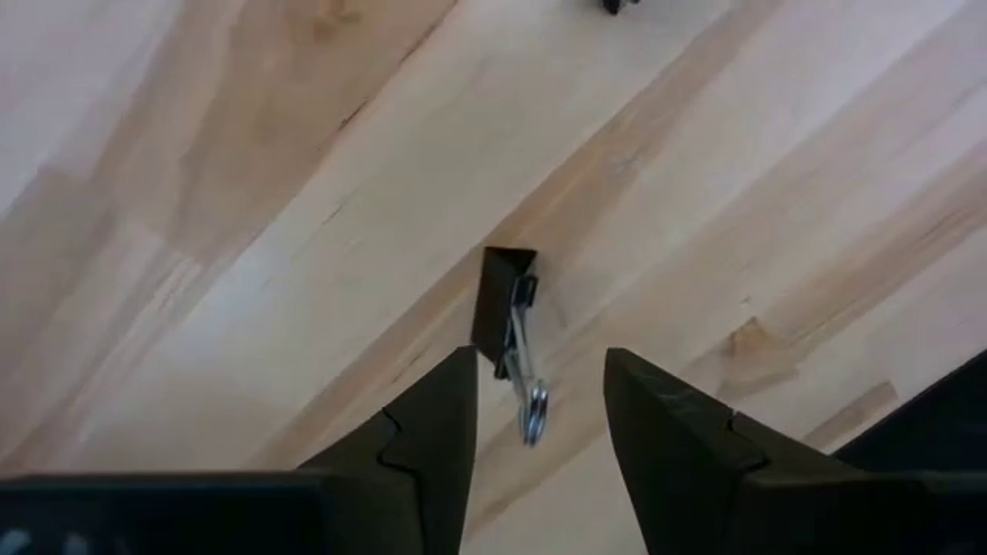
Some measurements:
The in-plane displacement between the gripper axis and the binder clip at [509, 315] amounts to 7 mm to the left and 0 mm up.
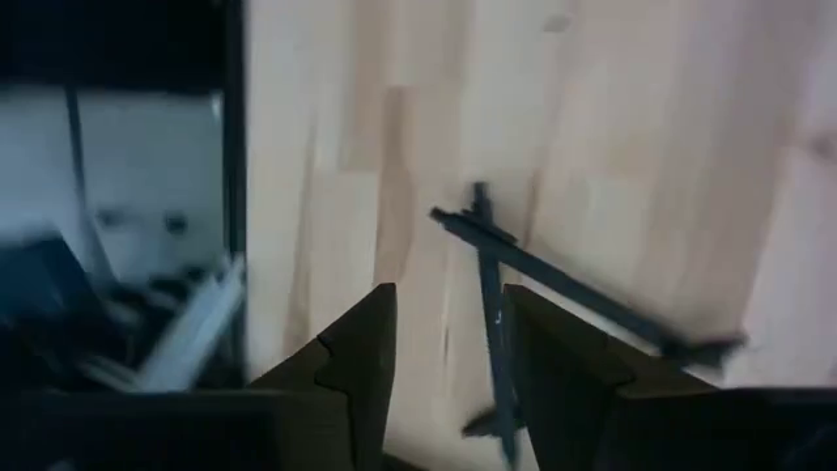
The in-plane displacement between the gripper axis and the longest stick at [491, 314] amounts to 28 mm to the right and 62 mm down.
